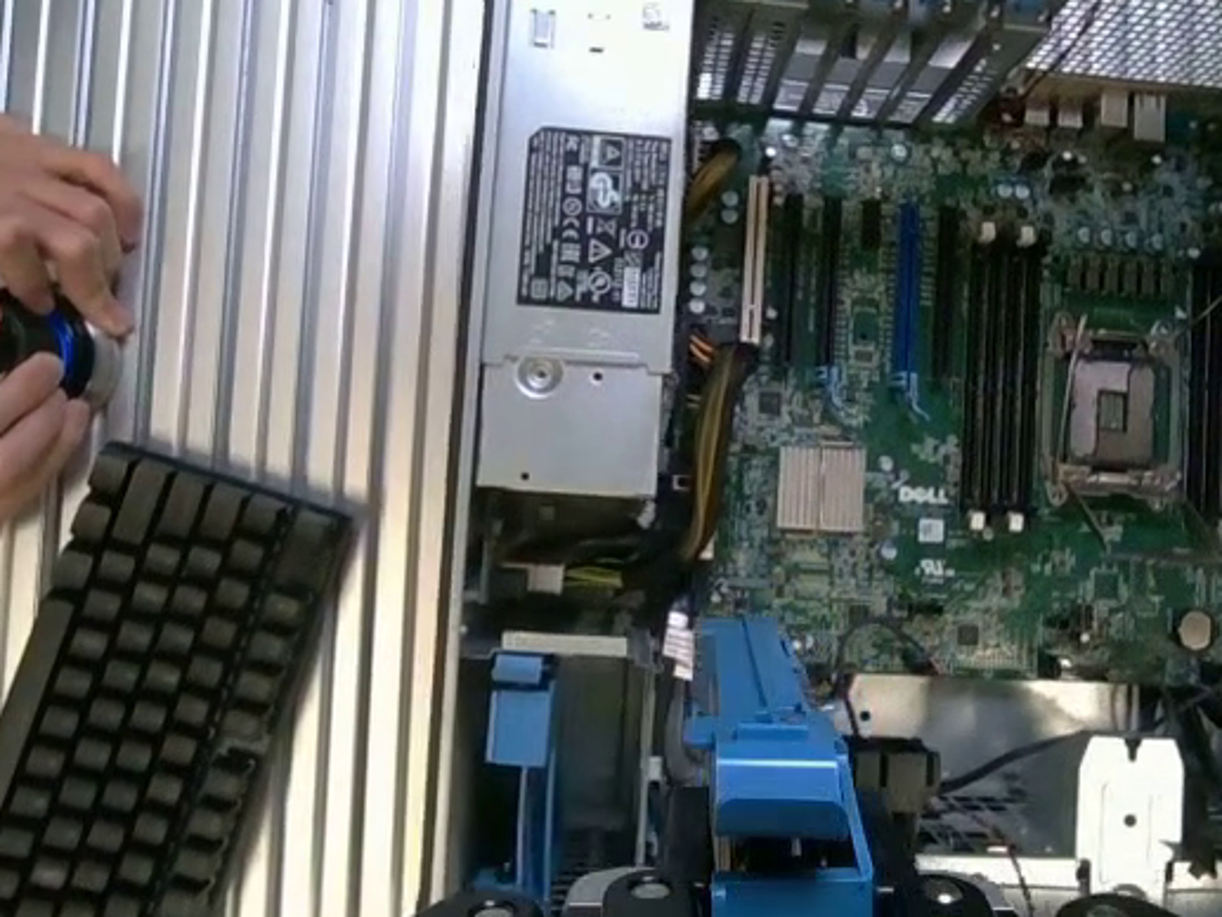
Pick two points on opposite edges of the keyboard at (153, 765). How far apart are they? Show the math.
True size ≈ 11.9 cm
Opposite edges: (4, 709), (247, 801)
Size in the image = √((247 − 4)² + (801 − 709)²) = 260 px
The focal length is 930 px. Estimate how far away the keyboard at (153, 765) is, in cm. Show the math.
Distance = focal length × true size ÷ size in the image = 930 × 11.9 ÷ 260 = 42.6 cm
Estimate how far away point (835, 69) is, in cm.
43.4
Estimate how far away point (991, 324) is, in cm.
48.9
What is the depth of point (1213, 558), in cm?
49.4
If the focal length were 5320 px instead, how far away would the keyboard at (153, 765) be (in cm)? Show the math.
Distance = focal length × true size ÷ size in the image = 5320 × 11.9 ÷ 260 = 243.5 cm
